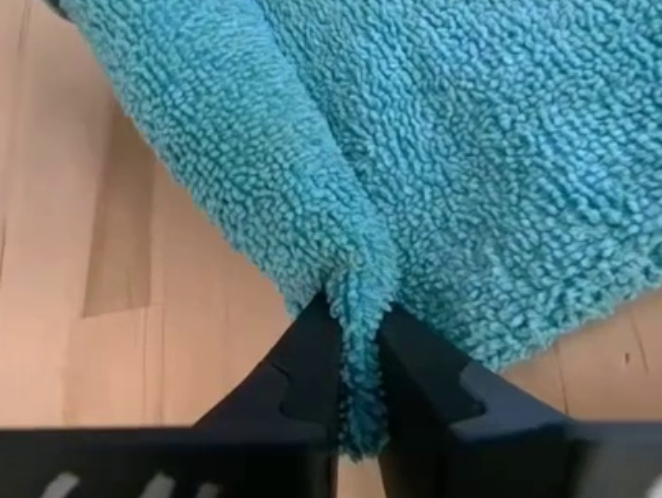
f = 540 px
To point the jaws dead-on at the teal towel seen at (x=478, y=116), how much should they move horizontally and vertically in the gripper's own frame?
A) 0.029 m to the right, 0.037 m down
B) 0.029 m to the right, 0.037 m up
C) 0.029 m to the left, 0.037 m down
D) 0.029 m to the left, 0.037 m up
B
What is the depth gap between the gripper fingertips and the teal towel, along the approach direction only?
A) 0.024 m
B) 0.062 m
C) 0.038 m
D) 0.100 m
A
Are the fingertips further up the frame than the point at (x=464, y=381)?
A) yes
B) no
A
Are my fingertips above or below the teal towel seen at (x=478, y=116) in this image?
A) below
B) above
A
